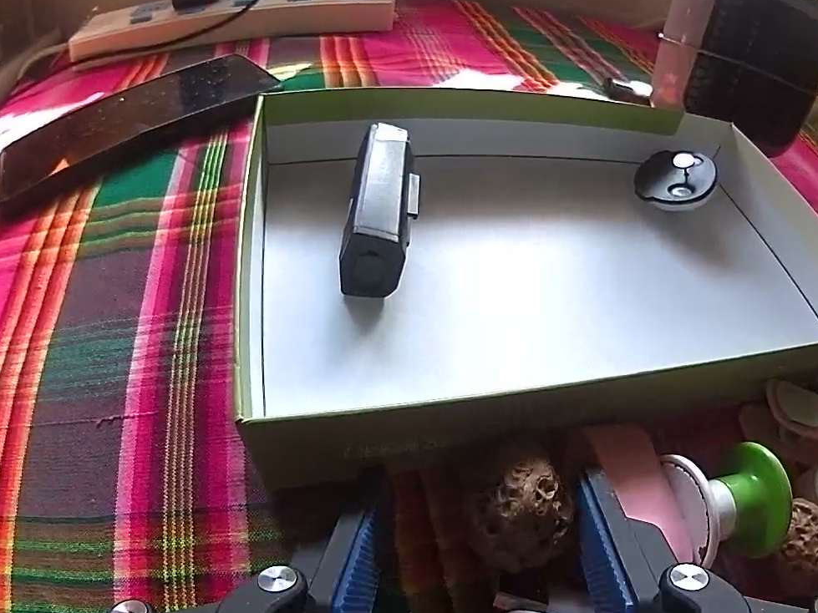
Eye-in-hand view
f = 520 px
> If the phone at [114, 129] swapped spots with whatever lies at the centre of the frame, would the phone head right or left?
right
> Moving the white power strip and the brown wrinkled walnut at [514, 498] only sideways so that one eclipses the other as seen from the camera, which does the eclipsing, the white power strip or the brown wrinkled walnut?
the brown wrinkled walnut
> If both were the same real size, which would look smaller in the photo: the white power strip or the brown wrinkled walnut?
the white power strip
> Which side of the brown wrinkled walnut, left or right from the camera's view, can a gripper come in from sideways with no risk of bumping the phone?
right
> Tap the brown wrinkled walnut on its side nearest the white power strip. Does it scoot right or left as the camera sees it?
right
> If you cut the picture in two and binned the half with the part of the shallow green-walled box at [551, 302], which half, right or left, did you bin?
right
